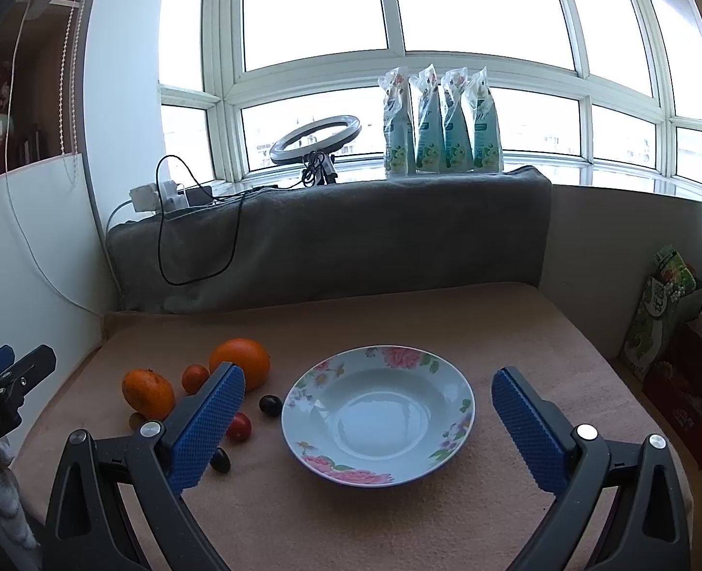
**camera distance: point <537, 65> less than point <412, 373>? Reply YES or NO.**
NO

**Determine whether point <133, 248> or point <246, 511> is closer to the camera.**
point <246, 511>

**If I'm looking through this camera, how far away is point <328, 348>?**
approx. 39.6 cm

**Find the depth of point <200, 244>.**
approx. 43.9 cm

